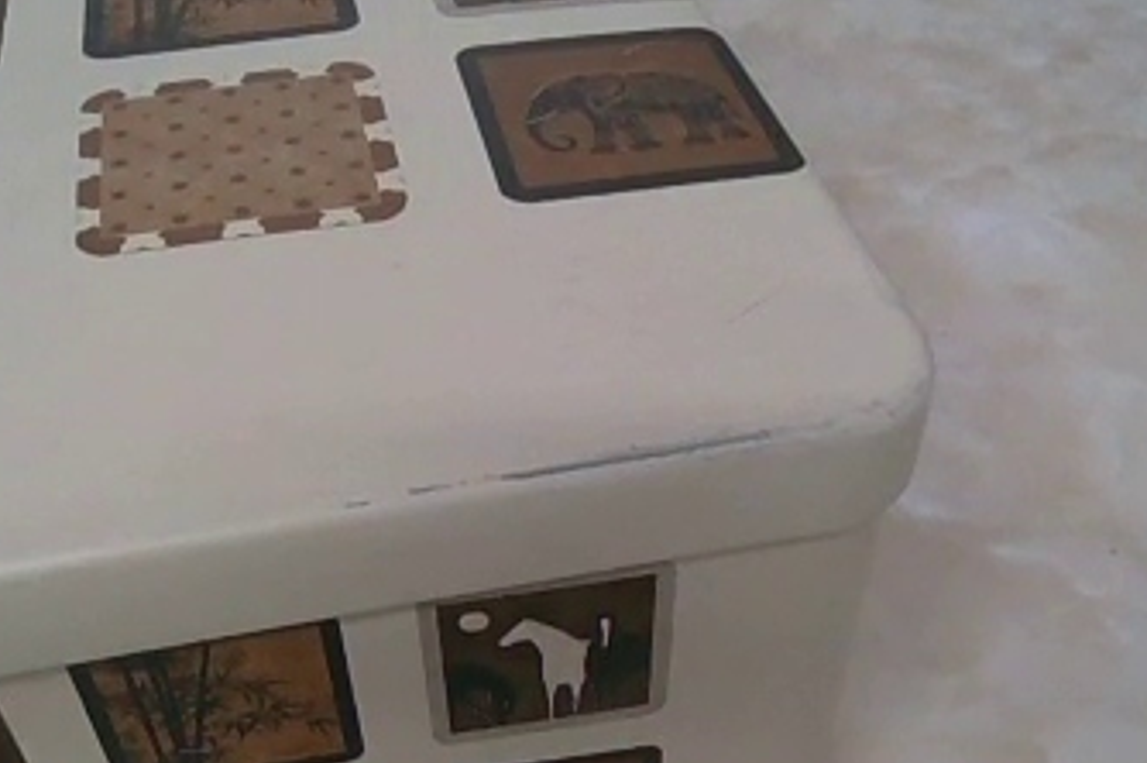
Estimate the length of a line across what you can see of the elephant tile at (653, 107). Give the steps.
Real size ~ 3.8 cm
Endpoints: (483, 127), (759, 96)
Size in pixels = sqrt((759 - 483)**2 + (127 - 96)**2) = 278 px
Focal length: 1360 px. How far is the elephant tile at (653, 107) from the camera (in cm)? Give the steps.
Distance from the camera = focal length * real size / size in pixels = 1360 * 3.8 / 278 = 18.6 cm
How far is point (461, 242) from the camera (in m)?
0.16
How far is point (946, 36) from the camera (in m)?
0.38
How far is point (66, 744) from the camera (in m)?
0.15
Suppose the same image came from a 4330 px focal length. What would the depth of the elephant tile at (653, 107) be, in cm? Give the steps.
Distance from the camera = focal length * real size / size in pixels = 4330 * 3.8 / 278 = 59.2 cm
